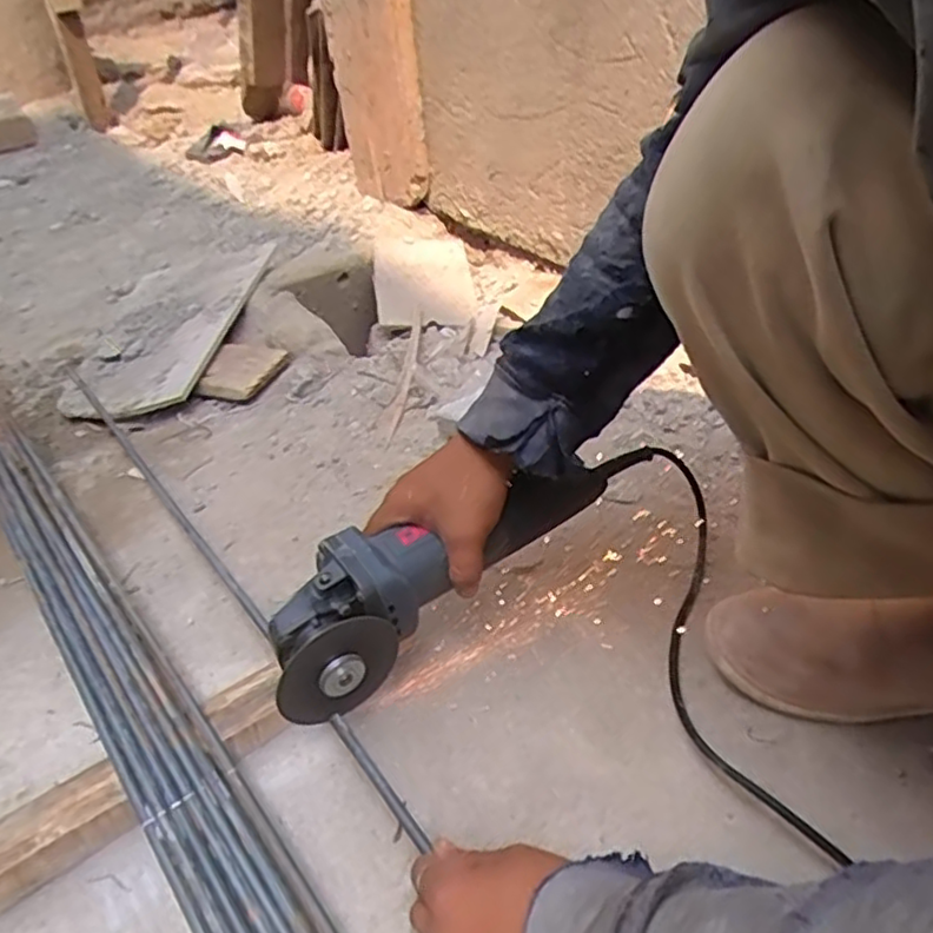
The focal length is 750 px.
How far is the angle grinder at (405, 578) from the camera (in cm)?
52.4
